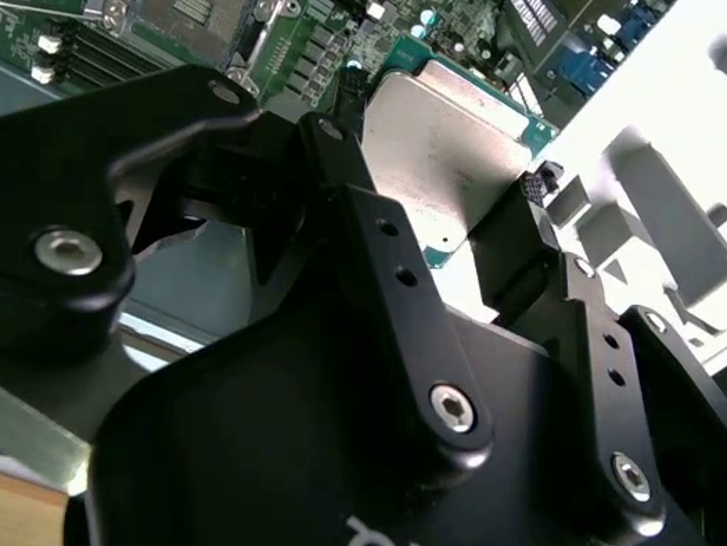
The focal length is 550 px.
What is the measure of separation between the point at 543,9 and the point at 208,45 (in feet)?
0.62

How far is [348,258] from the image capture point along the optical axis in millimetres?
85

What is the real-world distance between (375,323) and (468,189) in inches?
3.35

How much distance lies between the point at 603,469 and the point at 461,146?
0.306 ft

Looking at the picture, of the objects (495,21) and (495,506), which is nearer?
(495,506)

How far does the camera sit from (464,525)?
0.218 ft

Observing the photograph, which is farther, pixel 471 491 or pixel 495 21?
pixel 495 21

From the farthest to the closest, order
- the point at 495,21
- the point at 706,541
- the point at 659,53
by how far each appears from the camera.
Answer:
1. the point at 495,21
2. the point at 659,53
3. the point at 706,541

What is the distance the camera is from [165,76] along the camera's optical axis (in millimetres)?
102

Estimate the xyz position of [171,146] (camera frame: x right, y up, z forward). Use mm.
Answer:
(-32, 21, 92)

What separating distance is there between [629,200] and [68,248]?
13.75 inches

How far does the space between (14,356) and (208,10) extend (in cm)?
29.3

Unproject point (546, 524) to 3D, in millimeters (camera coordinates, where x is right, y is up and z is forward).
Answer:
(24, -33, 72)

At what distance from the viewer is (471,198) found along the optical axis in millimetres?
151

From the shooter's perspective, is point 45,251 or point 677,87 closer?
point 45,251

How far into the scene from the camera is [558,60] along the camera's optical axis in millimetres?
206

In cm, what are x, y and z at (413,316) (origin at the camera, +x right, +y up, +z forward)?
(0.7, -0.6, 7.7)

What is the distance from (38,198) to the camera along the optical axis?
70mm

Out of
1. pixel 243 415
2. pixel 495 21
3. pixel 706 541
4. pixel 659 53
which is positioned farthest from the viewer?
pixel 495 21

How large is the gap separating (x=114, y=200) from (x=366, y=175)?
4.6 cm

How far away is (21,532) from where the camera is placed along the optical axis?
103.1cm

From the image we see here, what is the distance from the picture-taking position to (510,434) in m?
0.08

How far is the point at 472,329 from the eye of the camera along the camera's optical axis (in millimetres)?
95
